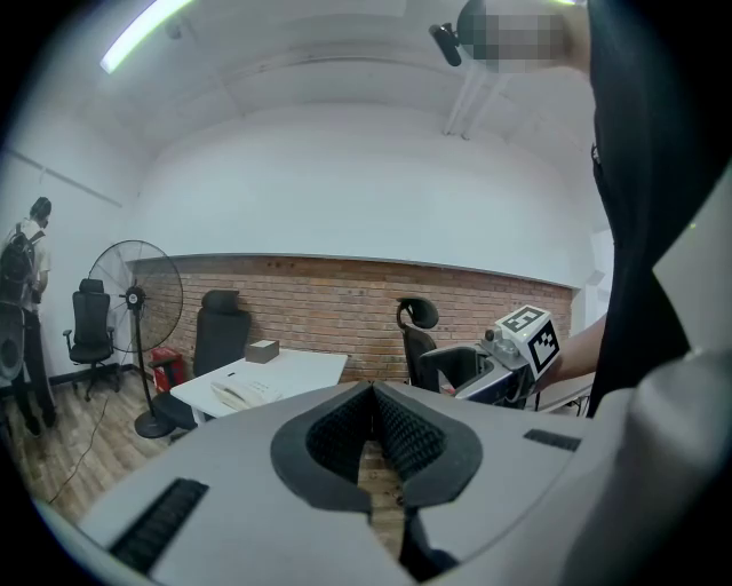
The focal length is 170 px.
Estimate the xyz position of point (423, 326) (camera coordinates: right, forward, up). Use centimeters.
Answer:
(25.4, 77.8, -15.0)

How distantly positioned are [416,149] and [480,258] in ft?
3.50

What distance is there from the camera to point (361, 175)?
1157 millimetres

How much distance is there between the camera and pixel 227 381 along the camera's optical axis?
44.4cm

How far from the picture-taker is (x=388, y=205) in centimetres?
116.1

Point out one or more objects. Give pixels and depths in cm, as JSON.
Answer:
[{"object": "telephone", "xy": [238, 396], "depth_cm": 41.7}]

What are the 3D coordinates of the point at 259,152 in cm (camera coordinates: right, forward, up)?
(-98.5, 112.7, 127.1)

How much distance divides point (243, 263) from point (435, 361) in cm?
152.4

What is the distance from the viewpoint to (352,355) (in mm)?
1226

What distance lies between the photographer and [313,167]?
1.14 m

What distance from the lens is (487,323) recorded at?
129.8 cm

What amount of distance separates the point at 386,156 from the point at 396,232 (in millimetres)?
692

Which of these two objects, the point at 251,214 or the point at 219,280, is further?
the point at 219,280

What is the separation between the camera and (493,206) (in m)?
1.22

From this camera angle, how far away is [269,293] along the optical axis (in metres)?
1.22

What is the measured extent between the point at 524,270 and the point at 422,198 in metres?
1.11
